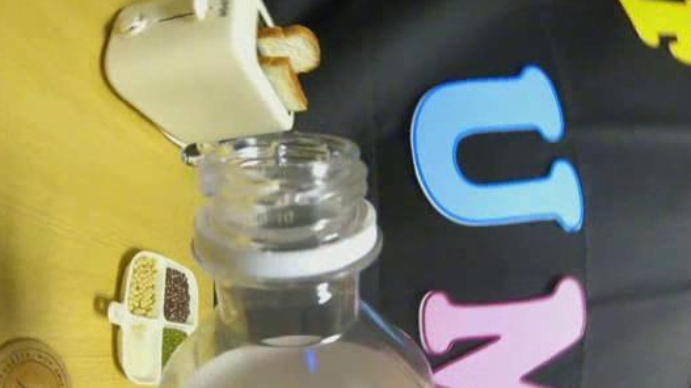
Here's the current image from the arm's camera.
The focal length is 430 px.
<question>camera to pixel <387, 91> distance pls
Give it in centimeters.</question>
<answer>Depth: 75.2 cm.</answer>
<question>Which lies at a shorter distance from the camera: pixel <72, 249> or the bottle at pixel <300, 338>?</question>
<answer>The closer one is the bottle at pixel <300, 338>.</answer>
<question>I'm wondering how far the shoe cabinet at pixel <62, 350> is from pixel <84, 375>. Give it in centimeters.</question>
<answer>I don't see the shoe cabinet anywhere in the frame.</answer>
